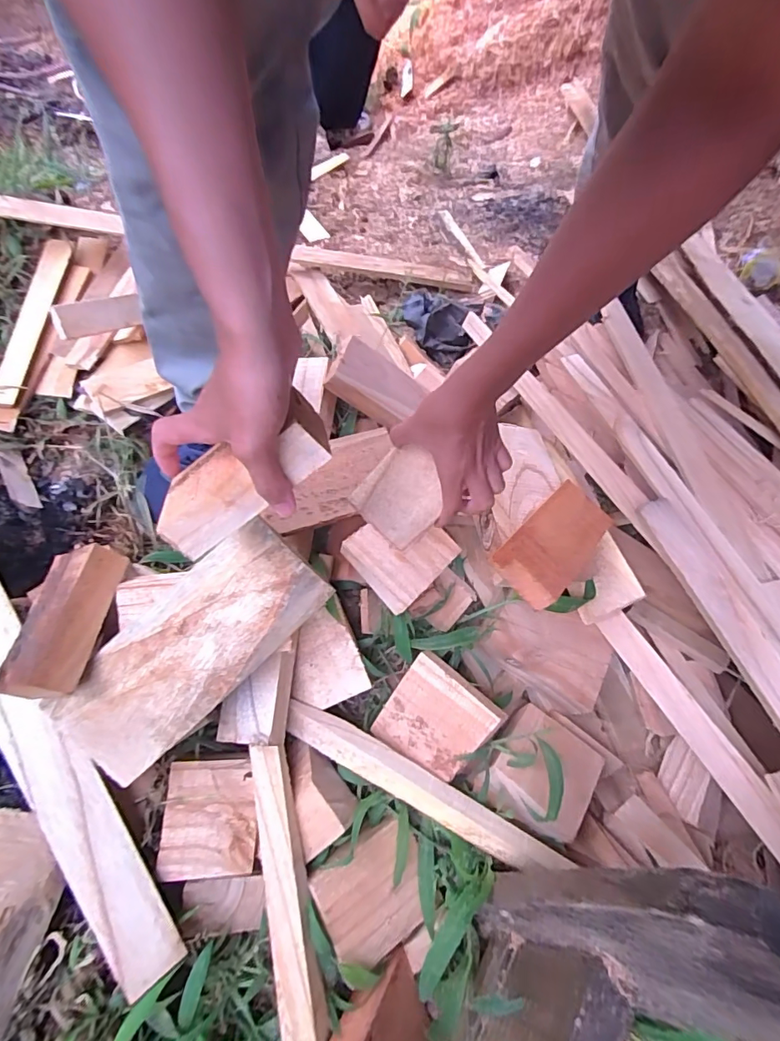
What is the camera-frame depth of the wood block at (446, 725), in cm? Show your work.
Opposite edges: (402, 677), (484, 744)
True size parallel to the image plane ≈ 12.7 cm
Size in the image = sqrt((484 - 402)^2 + (744 - 677)^2) = 106 px
Focal length ≈ 480 px
Depth = focal length * true size / size in the image = 480 * 12.7 / 106 = 57.5 cm
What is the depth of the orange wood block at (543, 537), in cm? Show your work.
Opposite edges: (512, 589), (597, 504)
True size parallel to the image plane ≈ 14.9 cm
Size in the image = sqrt((597 - 512)^2 + (589 - 504)^2) = 120 px
Depth = focal length * true size / size in the image = 480 * 14.9 / 120 = 59.6 cm
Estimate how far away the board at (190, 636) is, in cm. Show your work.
Opposite edges: (85, 753), (293, 551)
True size parallel to the image plane ≈ 28.7 cm
Size in the image = sqrt((293 - 85)^2 + (753 - 551)^2) = 290 px
Depth = focal length * true size / size in the image = 480 * 28.7 / 290 = 47.5 cm
